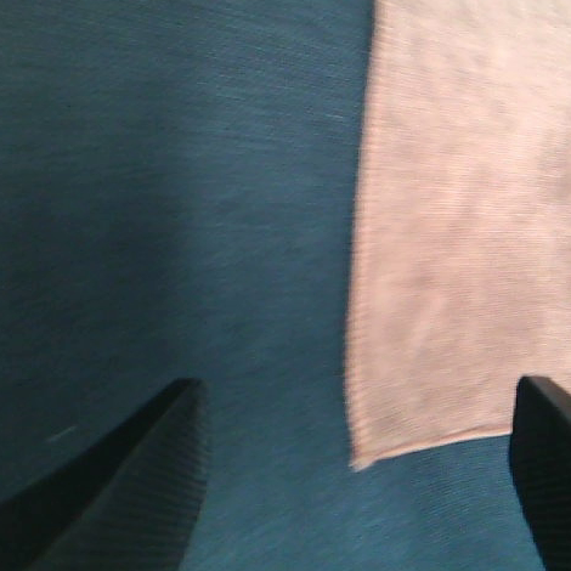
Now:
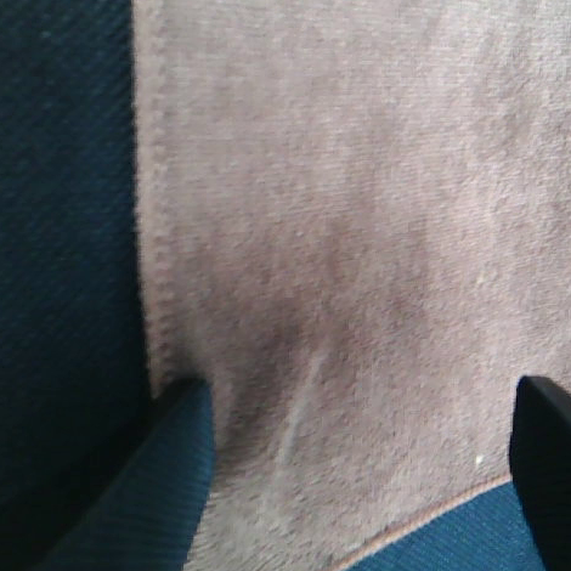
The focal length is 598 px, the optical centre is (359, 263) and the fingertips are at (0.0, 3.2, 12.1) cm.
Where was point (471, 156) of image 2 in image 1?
[536, 199]
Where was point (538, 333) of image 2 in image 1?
out of view
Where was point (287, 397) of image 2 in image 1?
[423, 316]
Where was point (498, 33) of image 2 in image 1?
[556, 131]
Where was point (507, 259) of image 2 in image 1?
[562, 269]
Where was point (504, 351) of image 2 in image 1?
[559, 332]
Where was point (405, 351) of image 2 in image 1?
[492, 313]
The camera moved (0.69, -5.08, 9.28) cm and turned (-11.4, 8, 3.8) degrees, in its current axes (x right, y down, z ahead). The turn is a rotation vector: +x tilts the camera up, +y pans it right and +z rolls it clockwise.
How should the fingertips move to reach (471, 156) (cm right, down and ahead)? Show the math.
Match in image 1: (536, 199)
Lens distortion: small
With the camera's turn undone = (536, 199) rotated by (11.4, -8, -3.8) degrees = (445, 69)
Shift in y = 69 - 156 = -87 px
Pixels from centre = 69 - 263 = -194 px
Depth = (focal length · move down - pixels from centre · move ahead) / shift = (598 · (-5.08) - (-194) · 9.28) / (-87) = (-3037.84 - (-1800.32)) / (-87) = -1237.52 / (-87) = 14.2 cm
Right of the camera = (x - centre x) · depth / focal length = (471 - 359) · 14.2 / 598 = 2.7 cm
Down from the camera = (y - centre y) · depth / focal length = (156 - 263) · 14.2 / 598 = -2.5 cm
From the fingertips = (right, down, depth) - fingertips = (2.7, -2.5, 14.2) - (0.0, 3.2, 12.1) = (2.7, -5.7, 2.1) cm
Is that point where the fingertips would close? no
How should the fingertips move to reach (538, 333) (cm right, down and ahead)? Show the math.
Match in image 1: out of view, so can't triangulate
Estimated depth ≈ 17.2 cm
Right of the camera = (x - centre x) · depth / focal length = (538 - 359) · 17.2 / 598 = 5.1 cm
Down from the camera = (y - centre y) · depth / focal length = (333 - 263) · 17.2 / 598 = 2.0 cm
From the fingertips = (right, down, depth) - fingertips = (5.1, 2.0, 17.2) - (0.0, 3.2, 12.1) = (5.1, -1.2, 5.1) cm
Is that point where the fingertips would close? no
